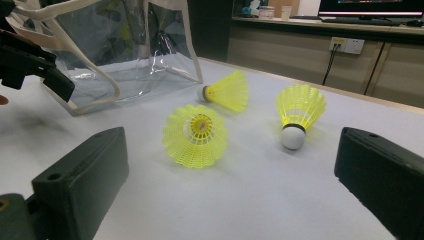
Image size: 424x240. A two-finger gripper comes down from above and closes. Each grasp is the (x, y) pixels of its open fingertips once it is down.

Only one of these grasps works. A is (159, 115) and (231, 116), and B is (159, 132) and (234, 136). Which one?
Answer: B

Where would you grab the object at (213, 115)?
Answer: [[152, 137], [237, 136]]

